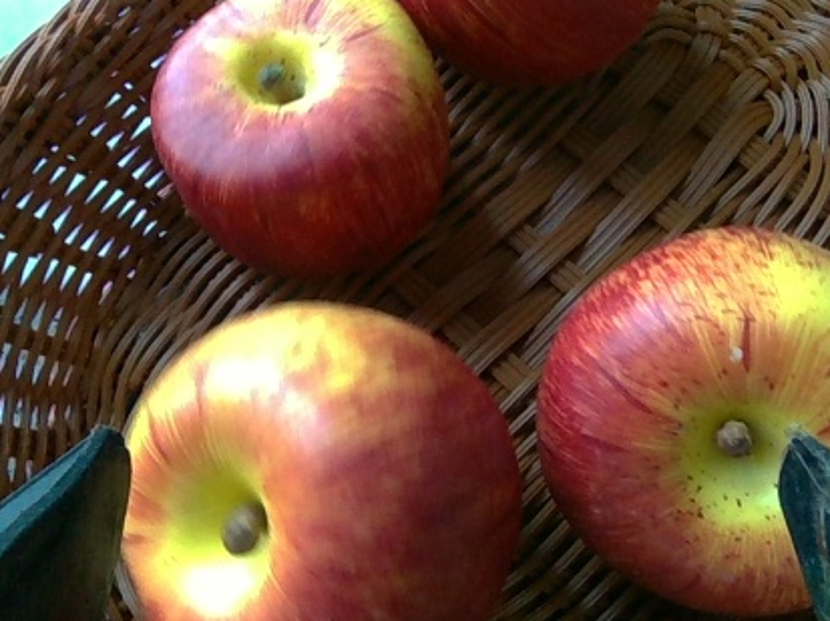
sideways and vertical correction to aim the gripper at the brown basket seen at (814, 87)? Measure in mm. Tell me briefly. That's 121 mm right and 3 mm up.
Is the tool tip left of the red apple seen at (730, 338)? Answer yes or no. Yes.
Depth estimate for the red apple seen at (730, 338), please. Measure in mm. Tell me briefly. Looks like 137 mm.
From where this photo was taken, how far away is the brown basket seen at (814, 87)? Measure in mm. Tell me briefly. I'd estimate 234 mm.
